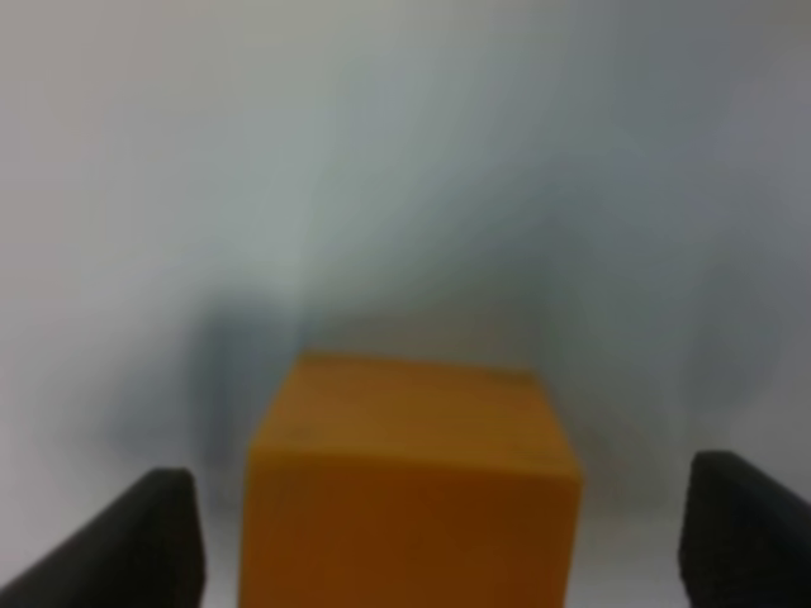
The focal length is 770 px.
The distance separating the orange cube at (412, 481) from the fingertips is 3.0 cm.
